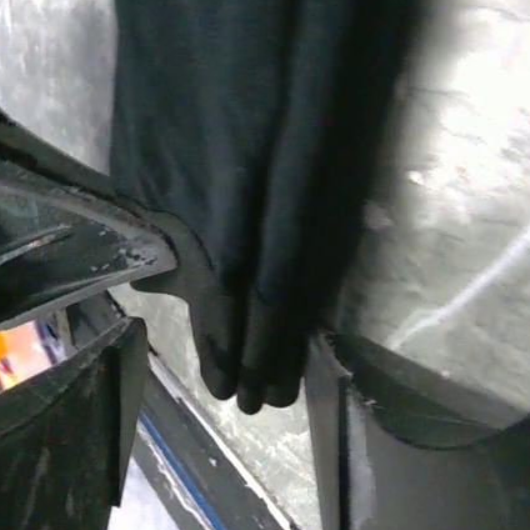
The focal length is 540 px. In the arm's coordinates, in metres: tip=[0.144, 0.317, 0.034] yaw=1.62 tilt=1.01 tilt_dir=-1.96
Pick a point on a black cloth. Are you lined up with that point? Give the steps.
Black cloth: pixel (261, 50)
Where the gripper would land if it went straight down: (228, 330)
Offset right in the image ≈ 0.011 m
Offset up in the image ≈ 0.074 m
Image right, in the arm's axes = (cos(yaw), sin(yaw)) = (cos(1.62), sin(1.62)) = (-0.049, 0.999)
Image up, in the arm's axes = (-sin(yaw), cos(yaw)) = (-0.999, -0.049)
Move = offset right × image right + offset up × image up = 0.011 × (-0.049, 0.999) + 0.074 × (-0.999, -0.049) = (-0.074, 0.007) m
Goal = tip + move = (0.144, 0.317) + (-0.074, 0.007) = (0.070, 0.324) m
Distance to move = √((-0.074)² + 0.007²) = 0.074 m
Lined up (within 0.02 m)? 0.074 ≥ 0.02, so no
